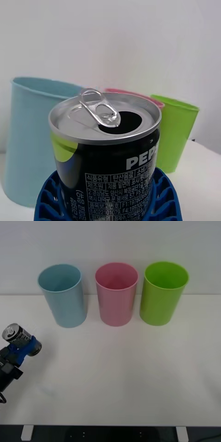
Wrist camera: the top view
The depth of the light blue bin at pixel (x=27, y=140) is 12 in.
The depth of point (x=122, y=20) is 21 in.
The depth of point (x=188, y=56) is 29 in.
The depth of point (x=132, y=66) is 24 in.
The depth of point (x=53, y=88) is 17 in.
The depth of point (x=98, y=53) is 21 in.
